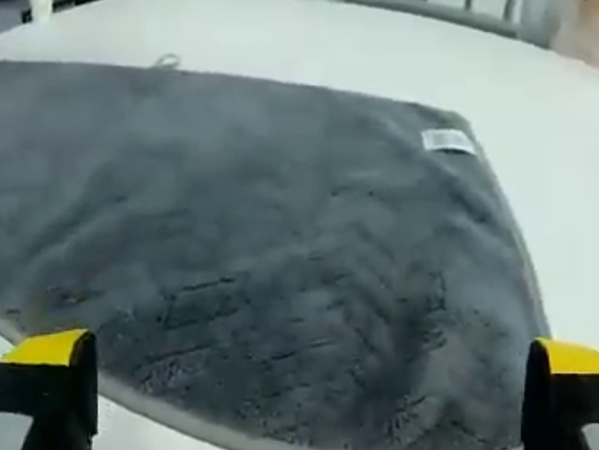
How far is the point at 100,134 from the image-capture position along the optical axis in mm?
274

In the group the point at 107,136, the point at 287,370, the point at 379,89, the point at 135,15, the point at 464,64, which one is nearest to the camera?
the point at 287,370

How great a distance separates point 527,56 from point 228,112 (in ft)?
2.67

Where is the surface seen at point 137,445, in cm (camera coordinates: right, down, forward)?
(-5.8, 8.4, 11.3)

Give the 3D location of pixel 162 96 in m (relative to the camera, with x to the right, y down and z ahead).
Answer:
(-0.134, -0.122, 0.334)

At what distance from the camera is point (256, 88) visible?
365 millimetres

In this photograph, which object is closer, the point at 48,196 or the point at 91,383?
the point at 91,383

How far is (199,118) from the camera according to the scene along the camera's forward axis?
0.997 ft

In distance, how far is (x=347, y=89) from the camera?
1.268ft

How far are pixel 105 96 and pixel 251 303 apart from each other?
11.35 inches

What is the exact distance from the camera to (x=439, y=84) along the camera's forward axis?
0.44m

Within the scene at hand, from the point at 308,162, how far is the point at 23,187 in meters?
0.21

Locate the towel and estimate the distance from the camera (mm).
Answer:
(208, 226), 205 mm

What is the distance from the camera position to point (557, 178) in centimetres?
28.0

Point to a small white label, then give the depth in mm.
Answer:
(448, 141), 303 mm

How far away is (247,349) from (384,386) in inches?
2.27

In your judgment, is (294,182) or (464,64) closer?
(294,182)

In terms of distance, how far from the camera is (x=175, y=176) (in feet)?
0.78

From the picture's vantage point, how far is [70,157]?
24.4cm
